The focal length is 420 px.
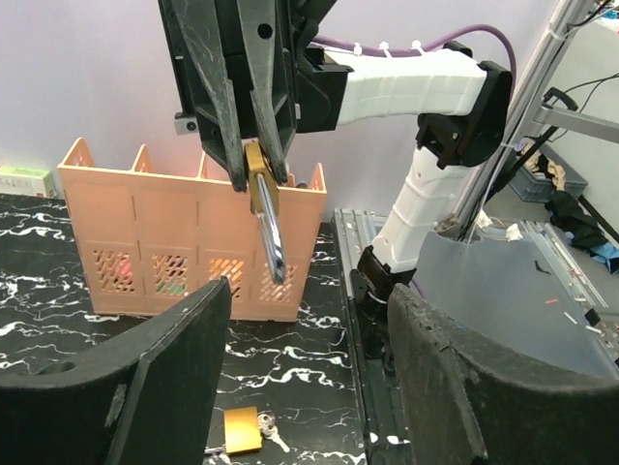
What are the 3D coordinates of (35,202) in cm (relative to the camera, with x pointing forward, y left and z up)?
(83.3, 54.9, 5.9)

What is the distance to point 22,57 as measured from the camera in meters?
0.71

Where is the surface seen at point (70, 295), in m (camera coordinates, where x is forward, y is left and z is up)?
(0.682, 0.393, -0.104)

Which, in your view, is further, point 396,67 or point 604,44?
point 604,44

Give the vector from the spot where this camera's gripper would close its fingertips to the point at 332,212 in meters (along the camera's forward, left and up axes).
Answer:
(0.824, -0.055, 0.065)

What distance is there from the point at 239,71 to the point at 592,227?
2793 mm

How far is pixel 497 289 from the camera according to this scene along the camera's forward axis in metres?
0.87

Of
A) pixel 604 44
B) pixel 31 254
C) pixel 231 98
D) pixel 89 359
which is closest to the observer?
pixel 89 359

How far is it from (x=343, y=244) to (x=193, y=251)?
382 millimetres

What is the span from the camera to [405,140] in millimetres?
870

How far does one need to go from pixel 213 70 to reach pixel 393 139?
2.307 feet

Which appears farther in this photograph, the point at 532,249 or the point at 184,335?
the point at 532,249

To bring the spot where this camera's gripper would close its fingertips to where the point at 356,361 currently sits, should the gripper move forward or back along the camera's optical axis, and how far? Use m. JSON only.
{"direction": "back", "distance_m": 0.046}

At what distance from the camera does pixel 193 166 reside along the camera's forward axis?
86.7cm

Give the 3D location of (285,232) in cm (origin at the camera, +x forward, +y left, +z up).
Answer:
(58.8, 3.3, -0.1)

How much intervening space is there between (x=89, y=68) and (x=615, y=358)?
3.616 feet

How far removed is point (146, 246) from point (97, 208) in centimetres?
8.3

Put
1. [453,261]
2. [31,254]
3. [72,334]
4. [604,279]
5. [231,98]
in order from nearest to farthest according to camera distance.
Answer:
[231,98] → [72,334] → [31,254] → [453,261] → [604,279]

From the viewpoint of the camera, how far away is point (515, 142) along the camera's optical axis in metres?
0.82

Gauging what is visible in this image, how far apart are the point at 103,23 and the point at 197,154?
0.27m

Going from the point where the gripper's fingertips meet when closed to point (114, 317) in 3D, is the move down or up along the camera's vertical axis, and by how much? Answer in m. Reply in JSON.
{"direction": "down", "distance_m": 0.116}

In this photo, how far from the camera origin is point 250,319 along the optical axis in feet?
0.34

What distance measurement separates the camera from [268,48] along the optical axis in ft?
0.71

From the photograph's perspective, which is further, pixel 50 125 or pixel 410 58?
pixel 50 125

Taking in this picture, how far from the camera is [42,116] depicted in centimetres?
78.1

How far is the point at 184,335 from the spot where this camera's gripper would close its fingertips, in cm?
6.7

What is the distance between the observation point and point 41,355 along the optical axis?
598mm
